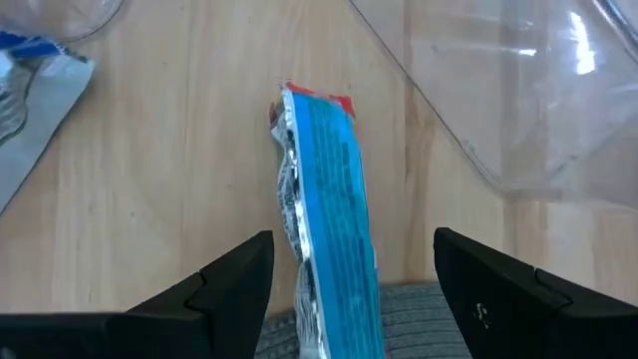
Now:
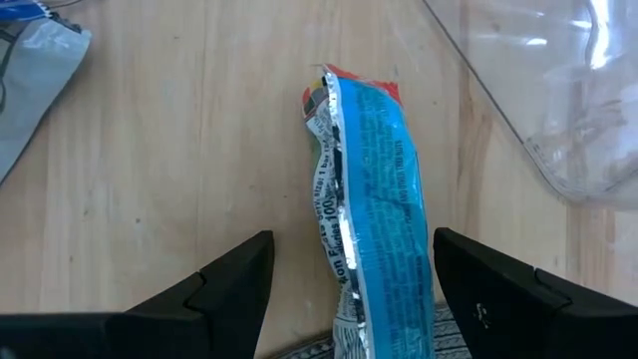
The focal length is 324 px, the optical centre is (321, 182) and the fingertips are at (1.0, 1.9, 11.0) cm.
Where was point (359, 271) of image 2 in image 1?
[311, 251]
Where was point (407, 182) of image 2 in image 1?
[352, 178]
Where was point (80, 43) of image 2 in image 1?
[85, 70]
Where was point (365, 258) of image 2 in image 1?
[316, 240]
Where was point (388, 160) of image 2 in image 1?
[336, 159]
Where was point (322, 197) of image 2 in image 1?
[283, 192]
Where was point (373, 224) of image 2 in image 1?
[324, 213]
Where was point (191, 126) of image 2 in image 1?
[178, 134]
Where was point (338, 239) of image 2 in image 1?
[296, 226]
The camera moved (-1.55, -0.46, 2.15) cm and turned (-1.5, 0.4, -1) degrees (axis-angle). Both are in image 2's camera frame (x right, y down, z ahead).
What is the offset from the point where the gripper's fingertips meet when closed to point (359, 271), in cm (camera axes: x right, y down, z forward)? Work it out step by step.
Match in image 1: (311, 251)
Lens distortion: small
Without the rotation = (311, 251) rotated by (1.5, -0.4, 1) degrees = (308, 242)
Parallax in x = 308 - 359 = -51 px
Pixels from centre = 308 - 321 = -13 px
Depth = (focal length · move right - pixels from centre · move ahead) / parallax = (324 · (-1.55) - (-13) · 2.15) / (-51) = (-502.2 - (-27.95)) / (-51) = -474.25 / (-51) = 9.3 cm
Right of the camera = (x - centre x) · depth / focal length = (359 - 321) · 9.3 / 324 = 1.1 cm
Down from the camera = (y - centre y) · depth / focal length = (271 - 182) · 9.3 / 324 = 2.6 cm
Offset = (right, down, depth) - fingertips = (1.1, 2.6, 9.3) - (1.0, 1.9, 11.0) = (0.1, 0.7, -1.7) cm
Between the fingers? yes
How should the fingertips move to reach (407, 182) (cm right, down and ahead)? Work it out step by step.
Match in image 1: (352, 178)
Lens distortion: small
Without the rotation = (352, 178) rotated by (1.5, -0.4, 1) degrees = (350, 170)
Parallax in x = 350 - 407 = -57 px
Pixels from centre = 350 - 321 = 29 px
Depth = (focal length · move right - pixels from centre · move ahead) / parallax = (324 · (-1.55) - 29 · 2.15) / (-57) = (-502.2 - 62.35) / (-57) = -564.55 / (-57) = 9.9 cm
Right of the camera = (x - centre x) · depth / focal length = (407 - 321) · 9.9 / 324 = 2.6 cm
Down from the camera = (y - centre y) · depth / focal length = (182 - 182) · 9.9 / 324 = 0.0 cm
Offset = (right, down, depth) - fingertips = (2.6, 0.0, 9.9) - (1.0, 1.9, 11.0) = (1.6, -1.9, -1.1) cm
Between the fingers? no
